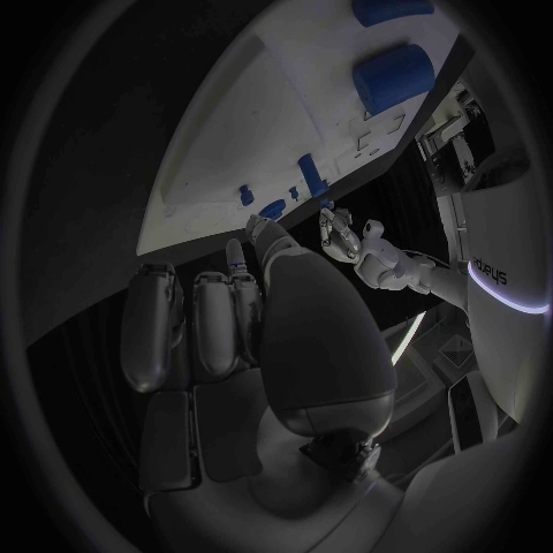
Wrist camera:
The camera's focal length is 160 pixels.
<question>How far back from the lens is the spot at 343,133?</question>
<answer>Roughly 15.0 cm.</answer>
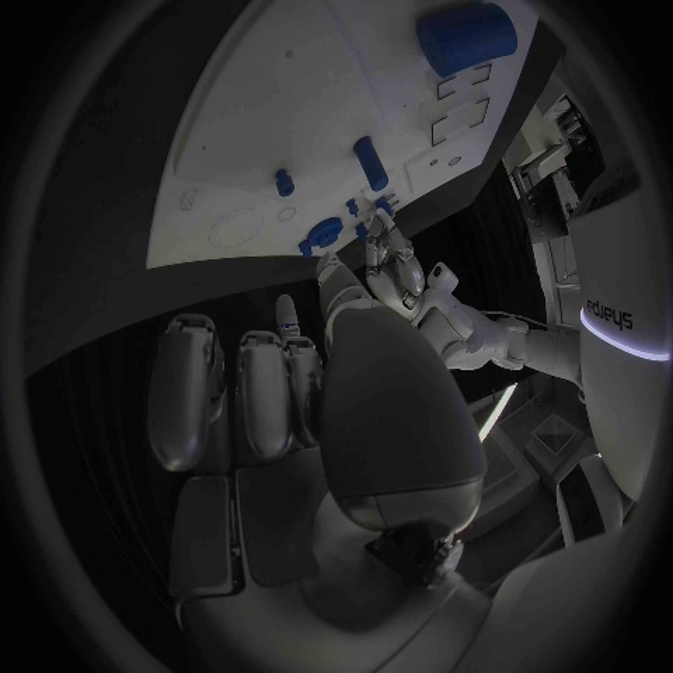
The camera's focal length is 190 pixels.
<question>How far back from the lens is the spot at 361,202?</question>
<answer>Roughly 26.3 cm.</answer>
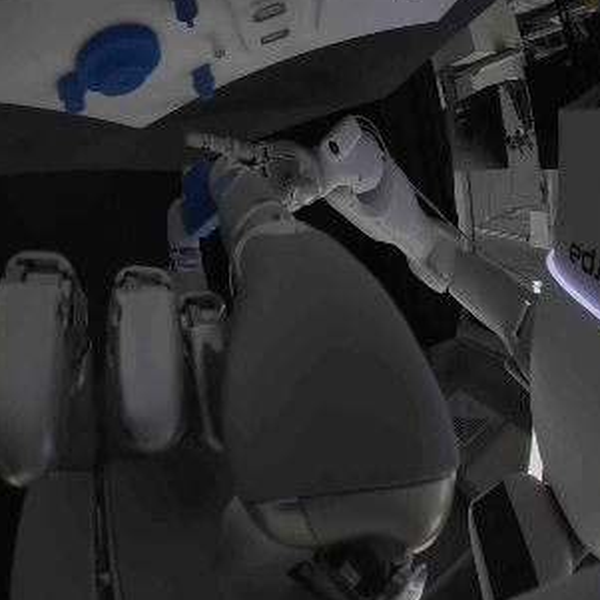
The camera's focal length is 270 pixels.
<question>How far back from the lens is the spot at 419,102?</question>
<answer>Roughly 117.8 cm.</answer>
